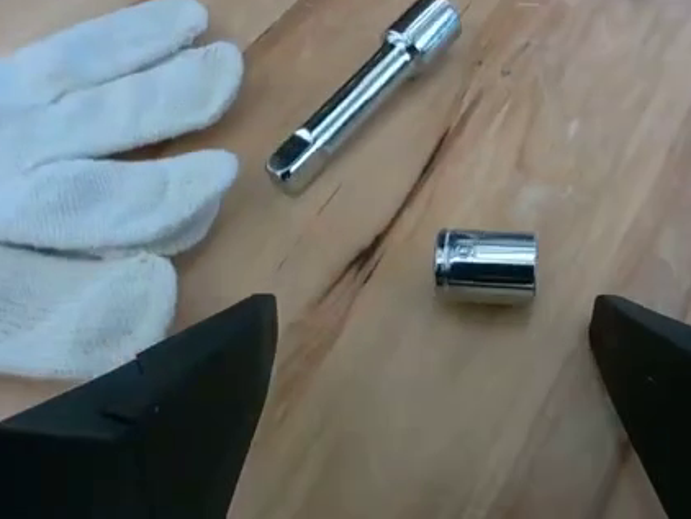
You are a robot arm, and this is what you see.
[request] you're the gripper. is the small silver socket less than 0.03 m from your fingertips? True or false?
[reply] true
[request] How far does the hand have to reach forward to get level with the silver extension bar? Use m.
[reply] 0.053 m
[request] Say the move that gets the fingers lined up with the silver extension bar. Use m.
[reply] left by 0.019 m, then up by 0.041 m
